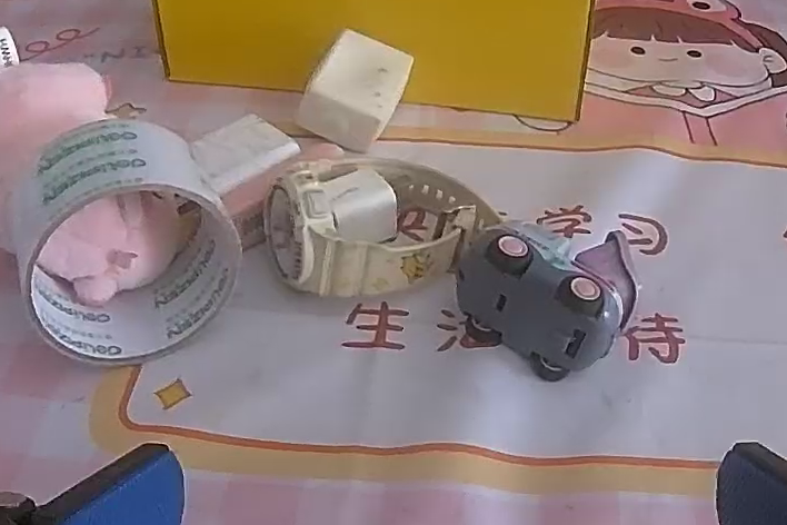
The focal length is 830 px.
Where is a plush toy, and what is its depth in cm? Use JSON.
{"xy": [29, 120], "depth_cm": 28.9}
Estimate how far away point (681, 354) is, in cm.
31.5
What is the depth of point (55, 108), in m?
0.296
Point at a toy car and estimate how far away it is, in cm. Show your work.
Location: (546, 298)
Endpoints: (456, 292), (632, 312)
Apparent span = sqrt((632 - 456)**2 + (312 - 292)**2) = 177 px
Physical span ~ 6.5 cm
Distance from the camera = focal length * physical span / apparent span = 830 * 6.5 / 177 = 30.5 cm
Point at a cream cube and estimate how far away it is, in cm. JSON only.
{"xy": [355, 89], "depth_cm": 39.5}
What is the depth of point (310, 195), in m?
0.309
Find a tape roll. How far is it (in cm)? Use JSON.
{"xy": [129, 254], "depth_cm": 30.3}
